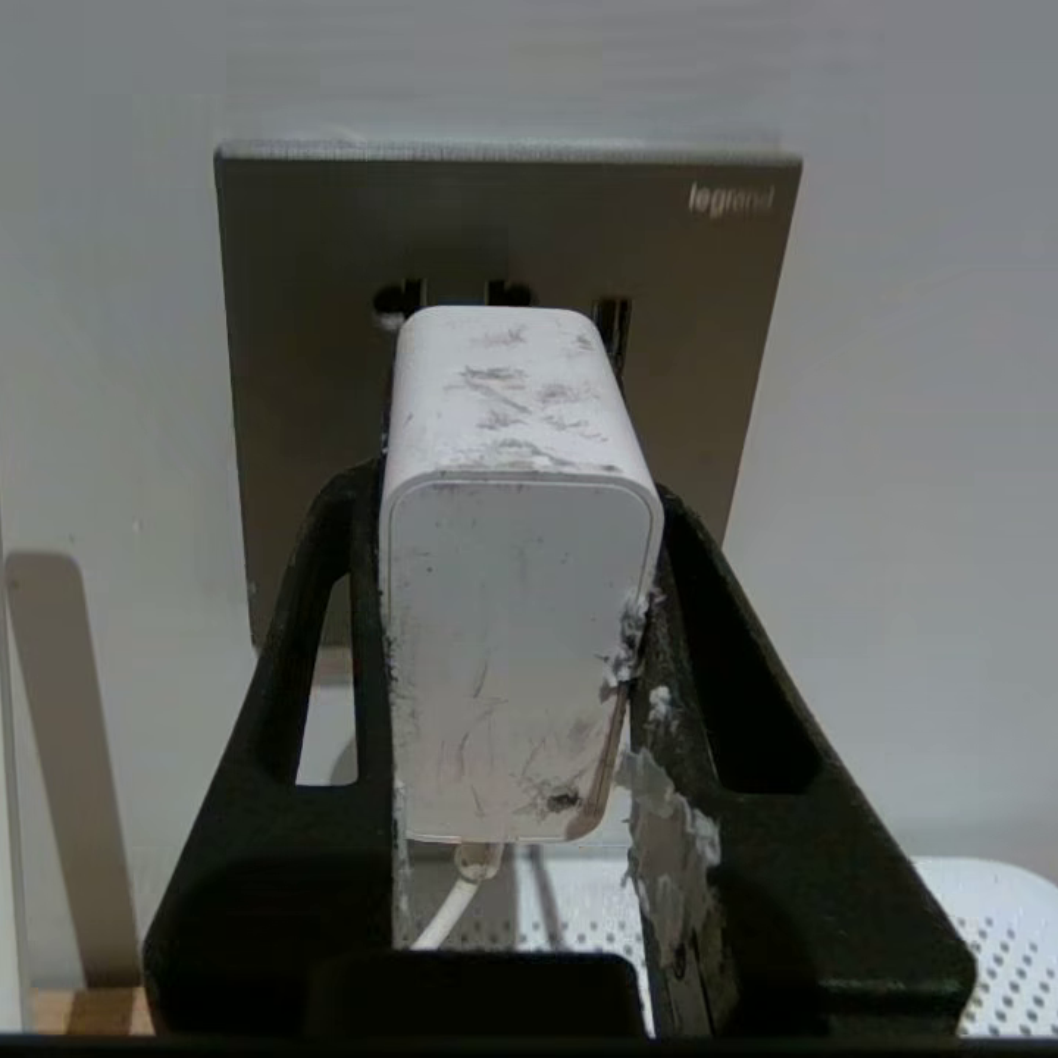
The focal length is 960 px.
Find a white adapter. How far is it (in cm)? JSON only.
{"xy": [522, 509], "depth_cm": 10.1}
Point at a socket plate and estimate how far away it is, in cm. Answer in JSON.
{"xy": [645, 225], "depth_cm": 13.9}
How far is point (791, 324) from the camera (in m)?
0.157
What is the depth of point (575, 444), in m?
0.103
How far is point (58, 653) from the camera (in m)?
0.182
